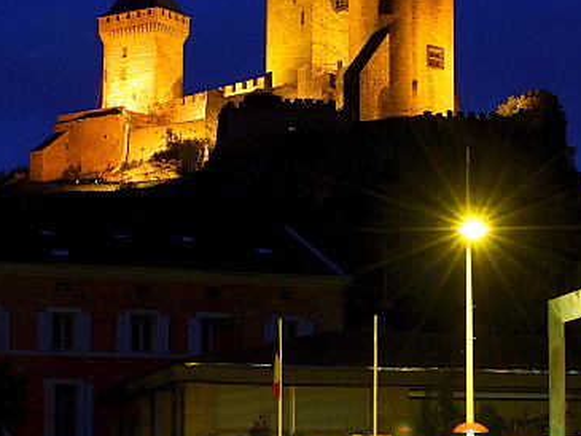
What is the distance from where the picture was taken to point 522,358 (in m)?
51.5

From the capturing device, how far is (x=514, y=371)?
4850 centimetres

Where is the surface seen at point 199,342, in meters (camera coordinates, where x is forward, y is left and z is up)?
(68.04, 3.57, -4.94)

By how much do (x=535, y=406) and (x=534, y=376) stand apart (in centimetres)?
113

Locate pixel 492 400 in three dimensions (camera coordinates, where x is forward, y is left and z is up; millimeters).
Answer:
(48688, -5774, -5211)

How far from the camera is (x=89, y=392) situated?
218ft

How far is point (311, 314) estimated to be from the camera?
69431 millimetres

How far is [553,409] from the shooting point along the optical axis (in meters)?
23.4

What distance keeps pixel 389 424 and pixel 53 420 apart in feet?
68.3

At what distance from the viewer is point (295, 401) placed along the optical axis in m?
48.3

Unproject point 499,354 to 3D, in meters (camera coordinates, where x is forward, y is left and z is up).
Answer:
(52.25, -6.39, -4.17)

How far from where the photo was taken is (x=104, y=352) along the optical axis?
6656 centimetres

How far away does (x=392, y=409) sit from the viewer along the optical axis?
48.8m

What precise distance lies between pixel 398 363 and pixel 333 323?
19698mm

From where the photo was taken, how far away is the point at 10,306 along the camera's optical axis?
6619 centimetres

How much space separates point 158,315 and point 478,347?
18467 mm
